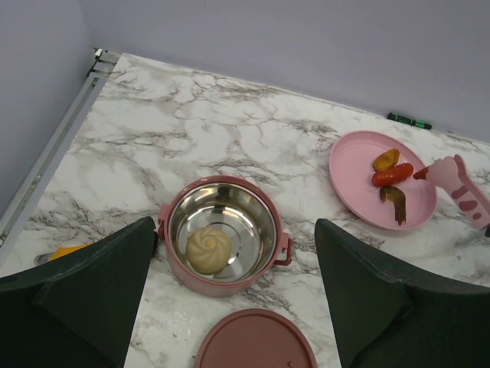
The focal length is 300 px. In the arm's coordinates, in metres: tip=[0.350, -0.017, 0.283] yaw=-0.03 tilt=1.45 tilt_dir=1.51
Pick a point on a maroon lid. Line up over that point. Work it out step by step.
Maroon lid: pixel (254, 337)
Going straight down, the gripper lands at: (198, 318)
Gap right in the picture: about 0.070 m
Gap up in the picture: about -0.021 m
Picture right, in the arm's axes = (cos(yaw), sin(yaw)) = (cos(-0.03), sin(-0.03)) = (1.000, -0.030)
Picture up, in the arm's axes = (-sin(yaw), cos(yaw)) = (0.030, 1.000)
Move = gap right * picture right + gap up * picture up = 0.070 * (1.000, -0.030) + (-0.021) * (0.030, 1.000) = (0.069, -0.023) m
Goal = tip + move = (0.350, -0.017) + (0.069, -0.023) = (0.419, -0.040) m
Distance to move = sqrt(0.069^2 + (-0.023)^2) = 0.073 m
Lined up before the move (within 0.02 m)? 0.073 >= 0.02, so no
